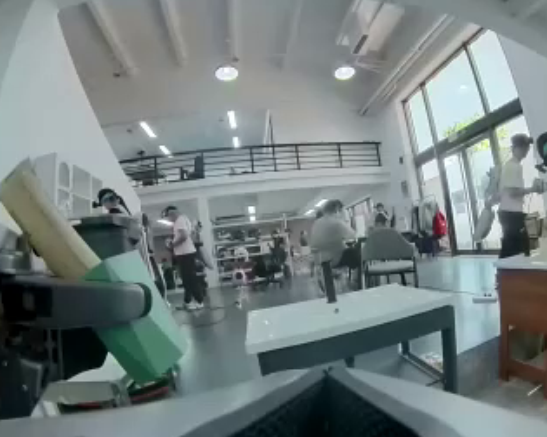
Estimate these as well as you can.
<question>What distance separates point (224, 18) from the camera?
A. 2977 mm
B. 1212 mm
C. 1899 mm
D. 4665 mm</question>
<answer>D. 4665 mm</answer>
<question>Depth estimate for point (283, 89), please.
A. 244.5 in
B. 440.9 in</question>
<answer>A. 244.5 in</answer>
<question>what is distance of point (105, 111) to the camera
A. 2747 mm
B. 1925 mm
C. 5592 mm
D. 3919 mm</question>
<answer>C. 5592 mm</answer>
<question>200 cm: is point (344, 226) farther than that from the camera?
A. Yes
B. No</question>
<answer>A. Yes</answer>
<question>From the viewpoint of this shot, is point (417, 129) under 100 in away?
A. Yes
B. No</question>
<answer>B. No</answer>
